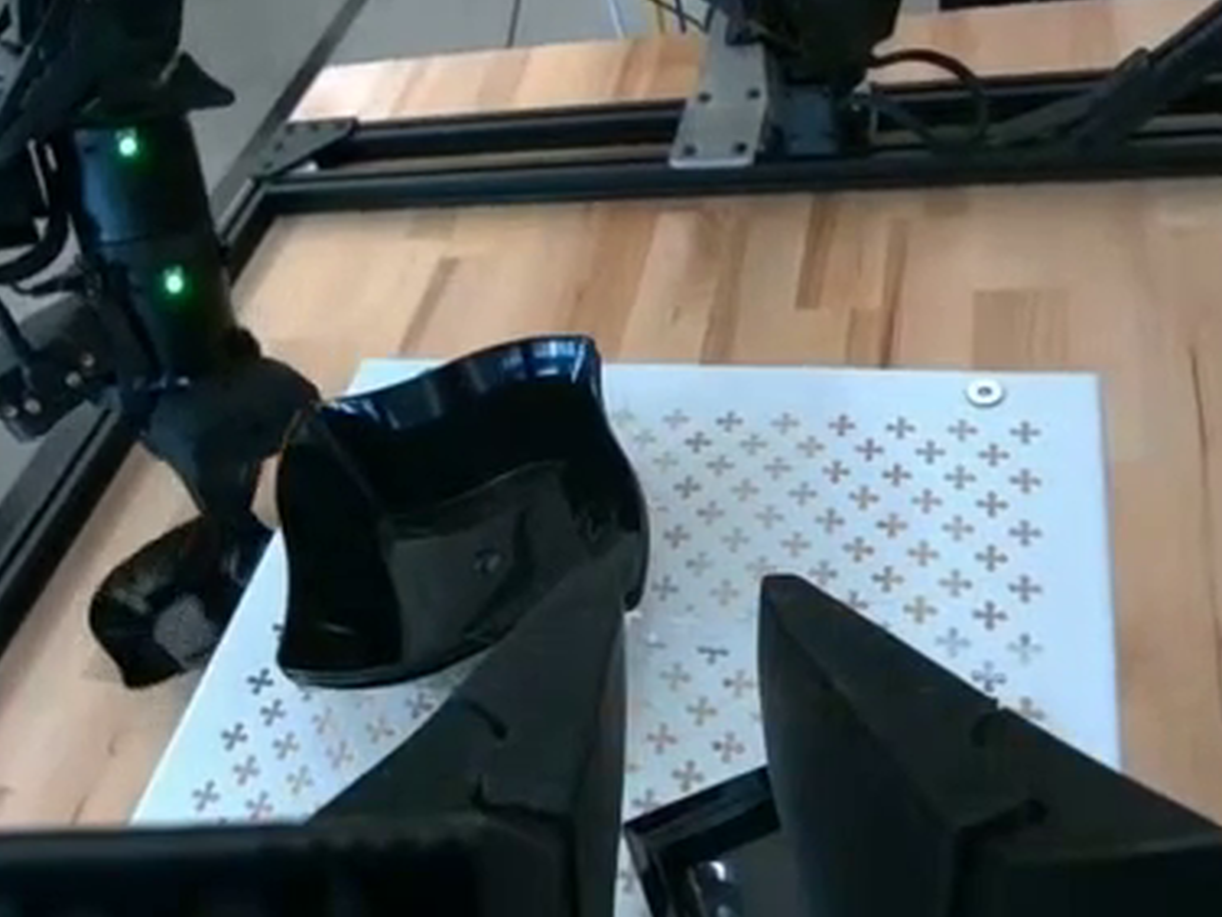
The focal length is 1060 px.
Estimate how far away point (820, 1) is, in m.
0.52
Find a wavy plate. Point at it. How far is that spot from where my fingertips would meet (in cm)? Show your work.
Where the fingertips would meet: pixel (701, 616), depth ≈ 11.0 cm
Wavy plate: pixel (450, 525), depth ≈ 29.4 cm
Ahead = object depth - fingertip depth = 29.4 - 11.0 = 18.4 cm
Right of the fingertips ≈ -5.3 cm
Down from the fingertips ≈ 0.7 cm
Total distance = √(ahead² + right² + down²) = √(18.4² + (-5.3)² + 0.7²) = 19.2 cm
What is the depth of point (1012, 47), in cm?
63.7
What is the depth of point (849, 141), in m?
0.59
